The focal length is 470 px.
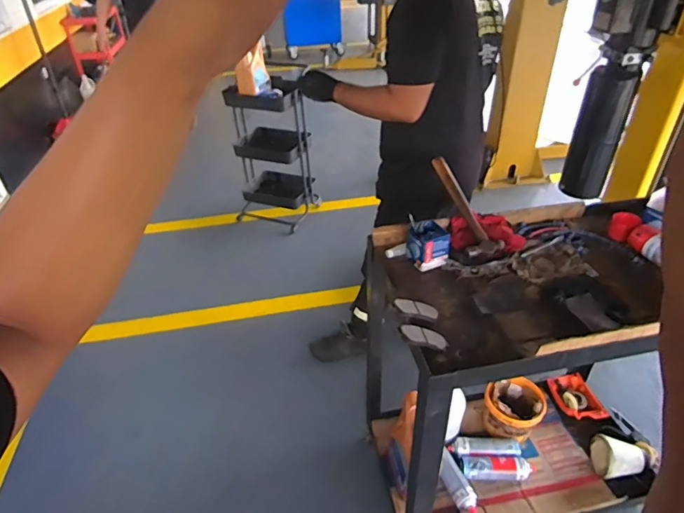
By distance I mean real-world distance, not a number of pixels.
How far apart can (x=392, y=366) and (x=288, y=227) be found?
4.116 ft

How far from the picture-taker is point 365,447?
1.54 meters

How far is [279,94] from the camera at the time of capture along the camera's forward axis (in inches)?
85.43

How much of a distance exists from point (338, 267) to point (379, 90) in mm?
1356

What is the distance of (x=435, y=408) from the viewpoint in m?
0.85

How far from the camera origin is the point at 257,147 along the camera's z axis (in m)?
2.42

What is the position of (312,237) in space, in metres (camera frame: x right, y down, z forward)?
(-0.161, -0.104, 2.516)

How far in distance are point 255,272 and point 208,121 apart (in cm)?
83.2

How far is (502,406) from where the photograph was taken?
4.705 ft

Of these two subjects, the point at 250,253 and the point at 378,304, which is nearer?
the point at 378,304

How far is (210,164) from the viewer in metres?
2.46

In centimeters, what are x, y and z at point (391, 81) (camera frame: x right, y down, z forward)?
(12.8, -45.3, 120.9)

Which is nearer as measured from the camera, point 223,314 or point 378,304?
point 378,304

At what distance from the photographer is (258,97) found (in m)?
2.17

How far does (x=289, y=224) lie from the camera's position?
8.329 ft

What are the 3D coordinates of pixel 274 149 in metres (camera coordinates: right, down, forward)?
(-0.342, -0.540, 2.357)

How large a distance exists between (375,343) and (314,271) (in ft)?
4.03

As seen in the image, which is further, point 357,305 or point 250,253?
point 250,253

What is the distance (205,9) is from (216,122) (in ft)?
7.47

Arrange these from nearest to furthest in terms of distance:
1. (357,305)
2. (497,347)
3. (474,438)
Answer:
(497,347) < (474,438) < (357,305)

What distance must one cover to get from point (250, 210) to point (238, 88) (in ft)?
2.19

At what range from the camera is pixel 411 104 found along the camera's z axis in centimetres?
119.4

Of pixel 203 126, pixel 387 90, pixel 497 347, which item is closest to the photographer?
pixel 497 347
